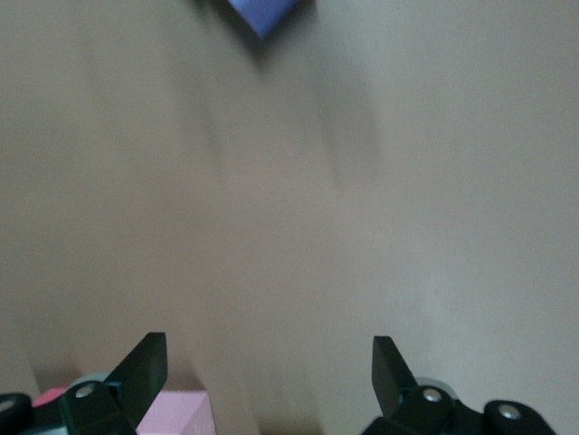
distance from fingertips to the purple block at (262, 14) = 8.9 inches
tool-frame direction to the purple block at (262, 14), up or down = up
